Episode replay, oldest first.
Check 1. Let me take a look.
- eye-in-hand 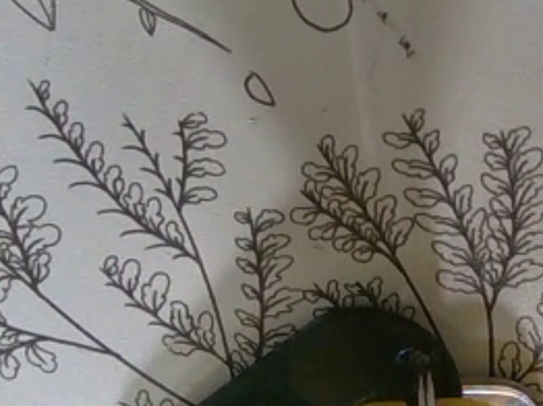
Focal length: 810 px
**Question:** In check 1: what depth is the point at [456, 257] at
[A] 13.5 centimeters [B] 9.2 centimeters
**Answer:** [B] 9.2 centimeters

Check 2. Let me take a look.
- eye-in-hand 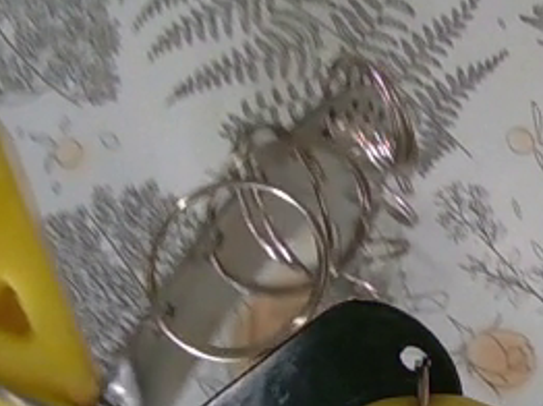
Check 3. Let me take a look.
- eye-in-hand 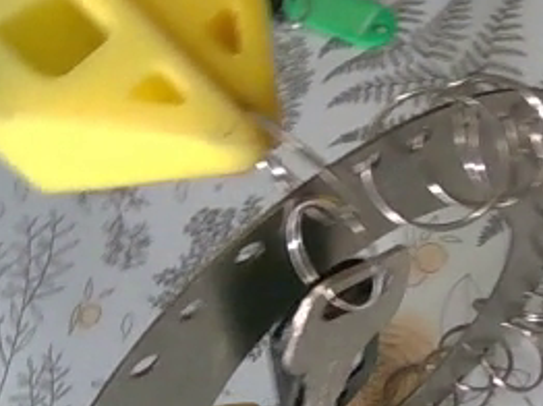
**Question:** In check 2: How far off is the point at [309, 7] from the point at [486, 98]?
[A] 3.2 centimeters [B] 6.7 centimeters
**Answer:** [B] 6.7 centimeters

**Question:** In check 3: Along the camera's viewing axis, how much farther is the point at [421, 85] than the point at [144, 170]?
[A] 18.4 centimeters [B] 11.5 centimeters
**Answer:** [A] 18.4 centimeters

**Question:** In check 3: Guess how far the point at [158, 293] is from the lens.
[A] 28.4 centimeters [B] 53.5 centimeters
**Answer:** [A] 28.4 centimeters

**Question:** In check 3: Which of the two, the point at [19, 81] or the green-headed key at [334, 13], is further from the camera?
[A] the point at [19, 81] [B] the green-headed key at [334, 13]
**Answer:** [B] the green-headed key at [334, 13]

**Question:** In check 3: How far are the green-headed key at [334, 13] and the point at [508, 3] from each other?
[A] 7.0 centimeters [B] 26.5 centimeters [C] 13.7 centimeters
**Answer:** [A] 7.0 centimeters

